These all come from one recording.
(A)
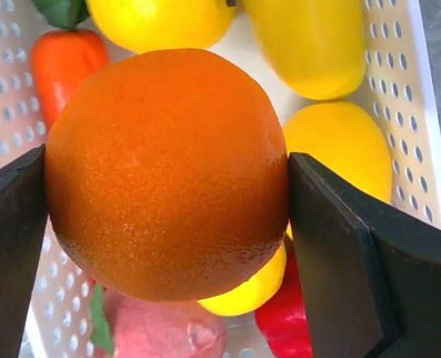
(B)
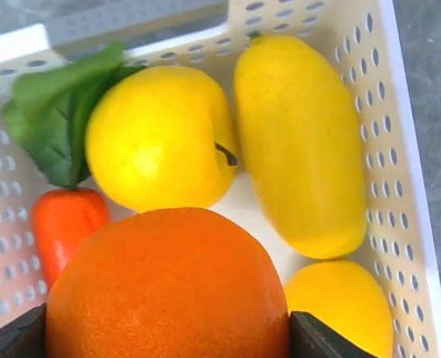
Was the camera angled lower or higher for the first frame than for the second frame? lower
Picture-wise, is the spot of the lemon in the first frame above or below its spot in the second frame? above
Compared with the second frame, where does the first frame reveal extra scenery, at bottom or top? bottom
